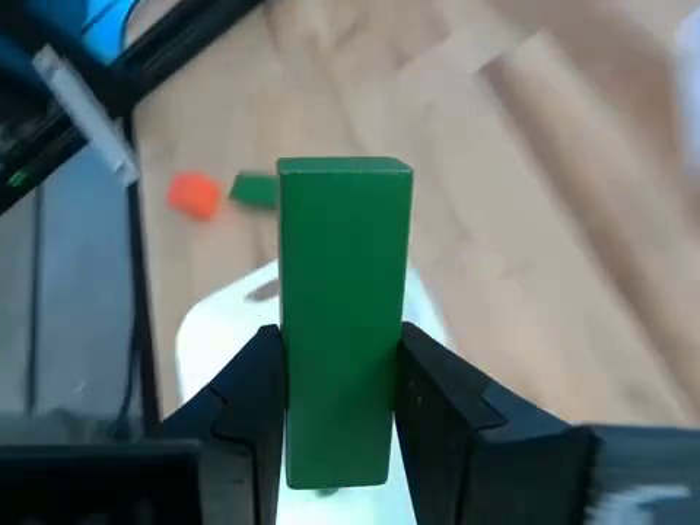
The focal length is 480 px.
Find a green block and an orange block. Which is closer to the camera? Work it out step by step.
Green block: at (346, 196), depth ≈ 8.5 cm
Orange block: at (194, 194), depth ≈ 39.9 cm
Compare the depths: 8.5 < 39.9
Closer to the camera: green block
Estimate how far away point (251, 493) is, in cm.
6.3
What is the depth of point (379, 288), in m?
0.09
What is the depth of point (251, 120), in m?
0.42
